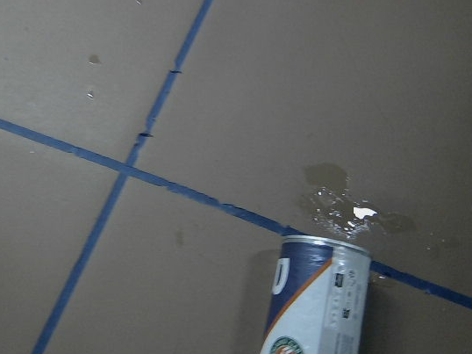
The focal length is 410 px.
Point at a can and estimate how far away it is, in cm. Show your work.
Location: (315, 321)
Opposite edges: (270, 304), (361, 318)
Apparent span = sqrt((361 - 270)**2 + (318 - 304)**2) = 92 px
True span ~ 6.9 cm
Depth = focal length * true span / apparent span = 410 * 6.9 / 92 = 30.8 cm
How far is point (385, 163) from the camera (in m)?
0.421
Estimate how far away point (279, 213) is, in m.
0.405
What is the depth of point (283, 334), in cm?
31.3
